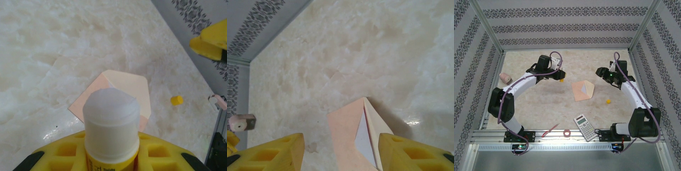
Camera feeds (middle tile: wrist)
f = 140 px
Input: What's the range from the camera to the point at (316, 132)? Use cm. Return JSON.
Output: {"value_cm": 35.7}
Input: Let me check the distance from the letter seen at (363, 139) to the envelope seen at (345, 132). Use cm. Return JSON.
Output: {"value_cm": 4.4}
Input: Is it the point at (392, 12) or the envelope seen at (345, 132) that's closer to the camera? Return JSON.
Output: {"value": "point at (392, 12)"}
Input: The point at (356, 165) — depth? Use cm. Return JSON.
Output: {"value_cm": 26.8}
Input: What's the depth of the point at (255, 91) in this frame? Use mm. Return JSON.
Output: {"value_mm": 671}
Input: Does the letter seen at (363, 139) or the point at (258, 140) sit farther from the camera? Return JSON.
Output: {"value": "point at (258, 140)"}
